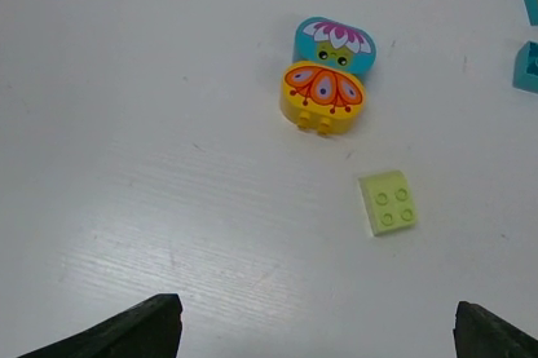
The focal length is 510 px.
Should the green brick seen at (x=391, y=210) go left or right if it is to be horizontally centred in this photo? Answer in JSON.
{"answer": "left"}
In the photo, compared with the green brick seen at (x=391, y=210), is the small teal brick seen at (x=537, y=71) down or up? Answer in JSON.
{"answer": "up"}
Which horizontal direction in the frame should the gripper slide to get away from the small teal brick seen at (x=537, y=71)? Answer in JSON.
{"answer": "left"}
